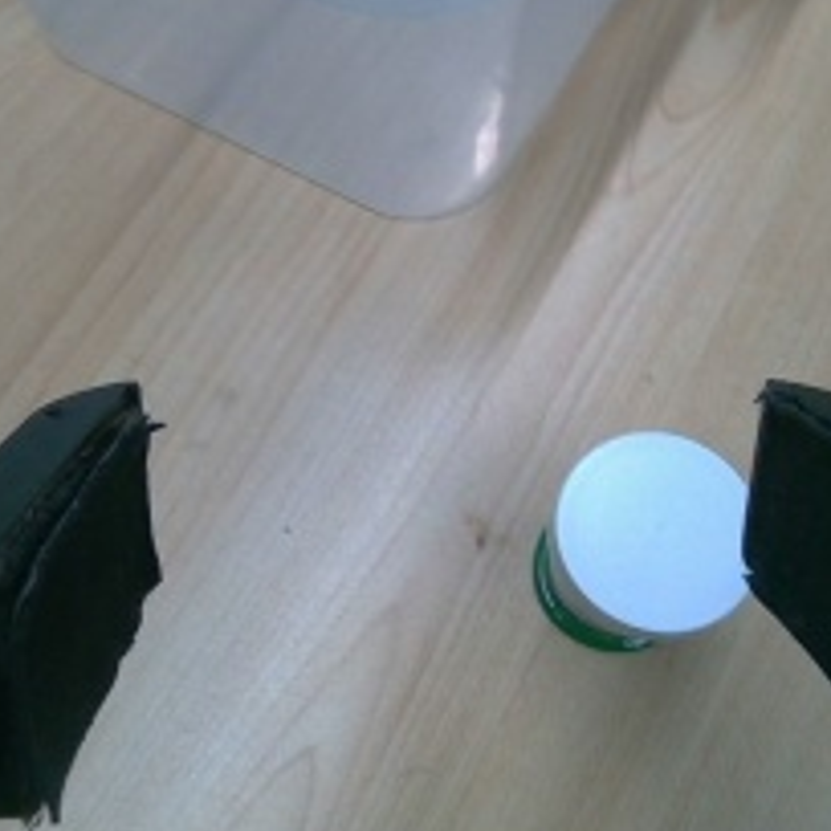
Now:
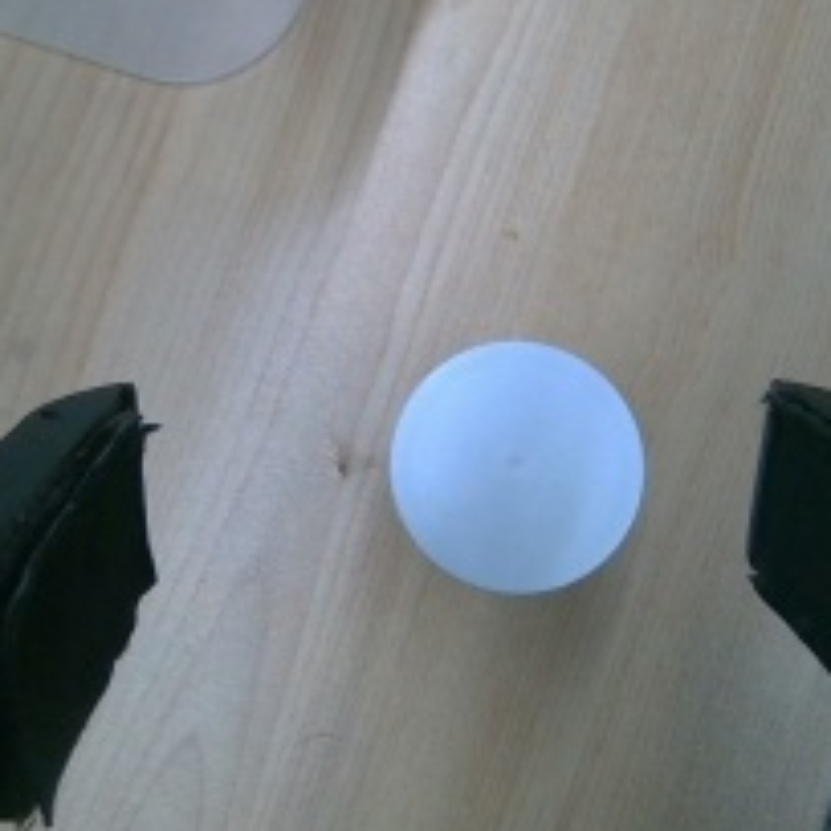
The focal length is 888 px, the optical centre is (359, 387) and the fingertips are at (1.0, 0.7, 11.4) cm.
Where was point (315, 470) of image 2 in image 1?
[456, 539]
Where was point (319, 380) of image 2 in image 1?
[472, 466]
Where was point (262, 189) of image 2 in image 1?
[448, 308]
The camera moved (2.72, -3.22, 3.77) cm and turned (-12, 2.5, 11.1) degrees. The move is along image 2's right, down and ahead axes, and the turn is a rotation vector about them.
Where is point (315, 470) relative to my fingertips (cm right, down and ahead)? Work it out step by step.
In image 1: (456, 539)
Lens distortion: small
With the camera's turn undone = (456, 539) rotated by (12, -2.5, -11.1) degrees = (425, 335)
Shift in y = 335 - 470 = -135 px
Pixels from centre = 335 - 387 = -52 px
Depth = (focal length * move down - pixels from centre * move ahead) / shift = (888 * (-3.22) - (-52) * 3.77) / (-135) = (-2859.36 - (-196.04)) / (-135) = -2663.32 / (-135) = 19.7 cm
Right of the camera = (x - centre x) * depth / focal length = (315 - 359) * 19.7 / 888 = -1.0 cm
Down from the camera = (y - centre y) * depth / focal length = (470 - 387) * 19.7 / 888 = 1.8 cm
Offset = (right, down, depth) - fingertips = (-1.0, 1.8, 19.7) - (1.0, 0.7, 11.4) = (-2.0, 1.1, 8.3) cm
Would closing now pinch that exact spot? no
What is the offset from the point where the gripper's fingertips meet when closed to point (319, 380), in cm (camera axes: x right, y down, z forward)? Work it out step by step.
In image 1: (472, 466)
Lens distortion: small
With the camera's turn undone = (472, 466) rotated by (12, -2.5, -11.1) degrees = (428, 261)
Shift in y = 261 - 380 = -119 px
Pixels from centre = 261 - 387 = -126 px
Depth = (focal length * move down - pixels from centre * move ahead) / shift = (888 * (-3.22) - (-126) * 3.77) / (-119) = (-2859.36 - (-475.02)) / (-119) = -2384.34 / (-119) = 20.0 cm
Right of the camera = (x - centre x) * depth / focal length = (319 - 359) * 20.0 / 888 = -0.9 cm
Down from the camera = (y - centre y) * depth / focal length = (380 - 387) * 20.0 / 888 = -0.2 cm
Offset = (right, down, depth) - fingertips = (-0.9, -0.2, 20.0) - (1.0, 0.7, 11.4) = (-1.9, -0.9, 8.6) cm
Would closing now pinch that exact spot? no
